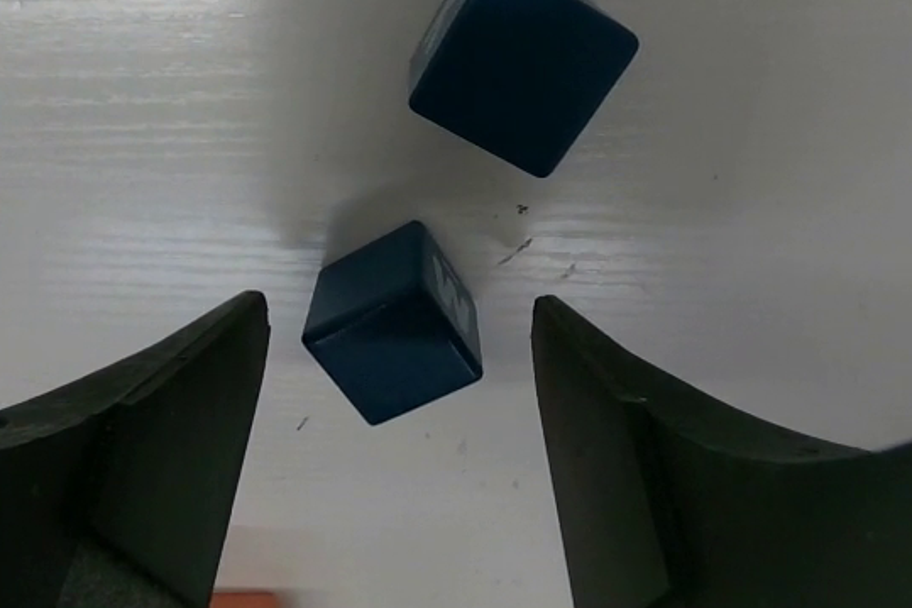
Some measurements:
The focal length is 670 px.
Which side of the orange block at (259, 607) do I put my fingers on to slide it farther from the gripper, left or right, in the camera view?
right
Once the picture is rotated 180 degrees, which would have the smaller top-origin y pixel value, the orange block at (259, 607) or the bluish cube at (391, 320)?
the orange block
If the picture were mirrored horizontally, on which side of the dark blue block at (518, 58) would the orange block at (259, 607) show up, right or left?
right
